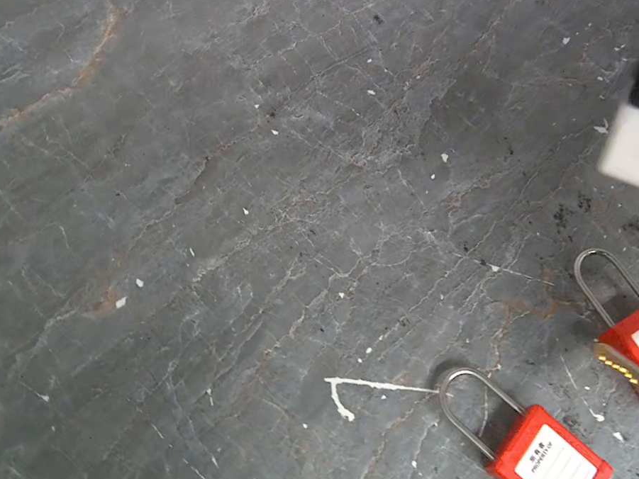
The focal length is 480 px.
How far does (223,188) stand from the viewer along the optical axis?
0.31 m

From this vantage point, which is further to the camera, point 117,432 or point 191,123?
point 191,123

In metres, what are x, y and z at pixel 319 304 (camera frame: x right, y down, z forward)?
(0.001, 0.035, 0.277)

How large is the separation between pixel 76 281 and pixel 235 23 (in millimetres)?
205

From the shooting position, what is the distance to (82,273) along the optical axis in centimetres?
29.5

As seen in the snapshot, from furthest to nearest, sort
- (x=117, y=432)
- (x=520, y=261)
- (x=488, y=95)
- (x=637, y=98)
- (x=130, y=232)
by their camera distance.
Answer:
(x=488, y=95) > (x=130, y=232) > (x=520, y=261) > (x=117, y=432) > (x=637, y=98)

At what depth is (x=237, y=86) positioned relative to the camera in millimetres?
345

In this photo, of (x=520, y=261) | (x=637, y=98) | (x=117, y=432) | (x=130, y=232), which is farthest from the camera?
(x=130, y=232)

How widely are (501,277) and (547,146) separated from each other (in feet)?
0.32

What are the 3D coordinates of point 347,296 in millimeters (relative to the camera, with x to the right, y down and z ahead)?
(18, 31, 277)

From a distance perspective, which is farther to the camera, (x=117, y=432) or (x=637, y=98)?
(x=117, y=432)

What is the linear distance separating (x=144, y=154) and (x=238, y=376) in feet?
0.50

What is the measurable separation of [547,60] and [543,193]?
4.18 inches

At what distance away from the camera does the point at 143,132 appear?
0.33 metres

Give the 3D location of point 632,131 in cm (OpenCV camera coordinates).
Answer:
(9.0, -2.9, 13.0)

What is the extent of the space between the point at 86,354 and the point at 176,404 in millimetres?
59

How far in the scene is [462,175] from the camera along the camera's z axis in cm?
30.5

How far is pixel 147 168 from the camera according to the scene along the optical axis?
0.32 m

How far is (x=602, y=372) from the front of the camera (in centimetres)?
24.9

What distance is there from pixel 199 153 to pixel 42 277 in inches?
4.52

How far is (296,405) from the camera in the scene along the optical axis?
25.5 centimetres

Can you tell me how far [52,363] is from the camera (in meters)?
0.28

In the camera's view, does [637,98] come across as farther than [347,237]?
No
